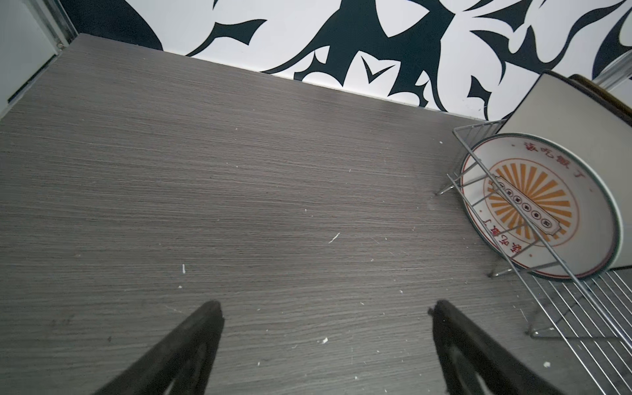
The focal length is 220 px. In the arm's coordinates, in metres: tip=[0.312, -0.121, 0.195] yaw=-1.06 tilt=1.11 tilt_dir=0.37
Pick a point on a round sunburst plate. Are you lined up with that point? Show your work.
Round sunburst plate: at (540, 211)
Spot straight below the gripper: (277, 342)
Offset right in the image ~ 0.327 m
Offset up in the image ~ 0.133 m
Image right, in the arm's axes = (cos(yaw), sin(yaw)) = (cos(-1.06), sin(-1.06)) = (0.489, -0.872)
Image up, in the arm's axes = (-sin(yaw), cos(yaw)) = (0.872, 0.489)
Move = offset right * image right + offset up * image up = 0.327 * (0.489, -0.872) + 0.133 * (0.872, 0.489) = (0.276, -0.220) m
Target = tip + move = (0.312, -0.121) + (0.276, -0.220) = (0.588, -0.341) m
Distance to move = sqrt(0.276**2 + (-0.220)**2) = 0.353 m
Lined up (within 0.02 m)? 0.353 >= 0.02, so no
